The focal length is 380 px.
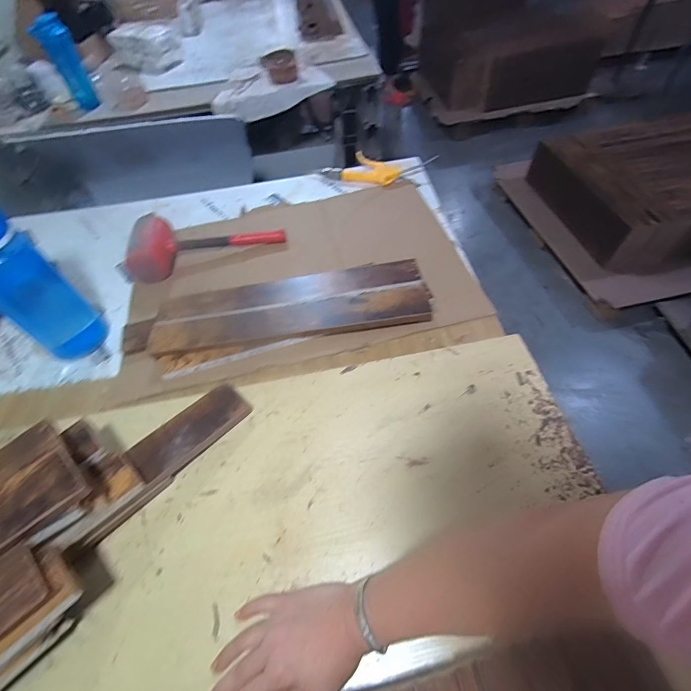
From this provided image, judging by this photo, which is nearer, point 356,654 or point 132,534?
point 356,654

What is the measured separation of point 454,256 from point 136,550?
695mm

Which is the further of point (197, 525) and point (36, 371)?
point (36, 371)

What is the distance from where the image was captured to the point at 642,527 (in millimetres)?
193

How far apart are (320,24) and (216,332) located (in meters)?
1.568

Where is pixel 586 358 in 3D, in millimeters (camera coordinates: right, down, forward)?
(1026, 54, 1596)

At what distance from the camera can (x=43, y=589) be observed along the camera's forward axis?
34.6 centimetres

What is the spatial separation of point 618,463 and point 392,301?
4.184 ft

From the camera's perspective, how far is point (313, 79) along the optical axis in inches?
50.27

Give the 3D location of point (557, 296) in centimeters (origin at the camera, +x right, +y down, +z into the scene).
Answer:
(104.4, -24.3, 185.3)

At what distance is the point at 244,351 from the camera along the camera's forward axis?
0.617 m

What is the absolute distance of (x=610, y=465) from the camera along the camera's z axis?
4.476 ft

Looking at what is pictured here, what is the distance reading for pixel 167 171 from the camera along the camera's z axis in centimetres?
142.7

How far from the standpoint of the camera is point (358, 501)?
1.544ft

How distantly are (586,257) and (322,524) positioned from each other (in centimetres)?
197.3

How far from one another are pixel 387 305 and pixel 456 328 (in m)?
0.120

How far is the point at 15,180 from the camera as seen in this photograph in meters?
1.356

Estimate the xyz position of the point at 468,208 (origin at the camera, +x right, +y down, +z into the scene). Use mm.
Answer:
(772, -862, 2366)

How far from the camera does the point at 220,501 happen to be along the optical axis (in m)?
0.487

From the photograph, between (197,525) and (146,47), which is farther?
(146,47)

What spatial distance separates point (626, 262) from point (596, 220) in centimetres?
24.6

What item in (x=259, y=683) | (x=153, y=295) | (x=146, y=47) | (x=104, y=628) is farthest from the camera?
(x=146, y=47)

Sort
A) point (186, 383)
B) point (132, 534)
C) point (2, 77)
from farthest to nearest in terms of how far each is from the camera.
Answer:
point (2, 77) > point (186, 383) > point (132, 534)
